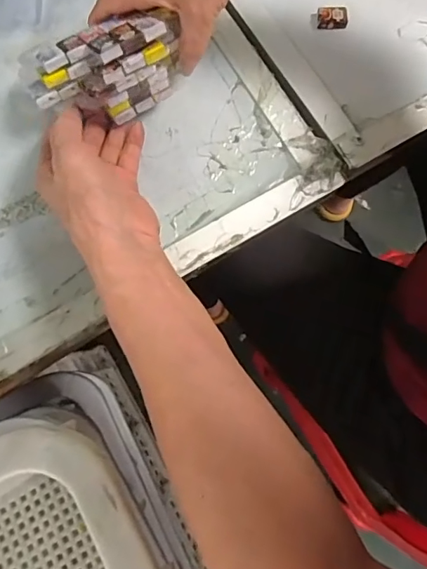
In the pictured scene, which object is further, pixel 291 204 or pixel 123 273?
pixel 291 204

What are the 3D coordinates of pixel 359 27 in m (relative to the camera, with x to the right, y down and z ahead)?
(0.129, -0.225, 0.384)

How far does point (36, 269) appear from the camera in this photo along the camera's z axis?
0.353 m

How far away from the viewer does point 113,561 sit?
26.4 centimetres

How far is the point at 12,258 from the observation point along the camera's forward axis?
354 millimetres

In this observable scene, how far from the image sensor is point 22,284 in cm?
35.1

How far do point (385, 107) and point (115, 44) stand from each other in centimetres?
22.4

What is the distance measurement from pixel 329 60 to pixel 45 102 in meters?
0.233

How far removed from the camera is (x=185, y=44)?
0.315 metres

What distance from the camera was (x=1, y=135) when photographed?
364 millimetres

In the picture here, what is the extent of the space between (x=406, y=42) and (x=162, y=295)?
0.312 meters

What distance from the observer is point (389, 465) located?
1.460ft

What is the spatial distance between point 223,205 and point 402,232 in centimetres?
78.6

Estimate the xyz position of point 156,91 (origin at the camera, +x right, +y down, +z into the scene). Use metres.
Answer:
(-0.043, -0.146, 0.338)

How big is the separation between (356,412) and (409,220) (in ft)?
2.356

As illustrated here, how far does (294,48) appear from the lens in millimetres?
379

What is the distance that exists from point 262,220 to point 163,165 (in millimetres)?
88

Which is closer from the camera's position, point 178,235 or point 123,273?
point 123,273

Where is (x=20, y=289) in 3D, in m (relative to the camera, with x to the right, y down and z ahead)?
(-0.139, 0.000, 0.351)

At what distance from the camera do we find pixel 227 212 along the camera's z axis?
1.190 feet
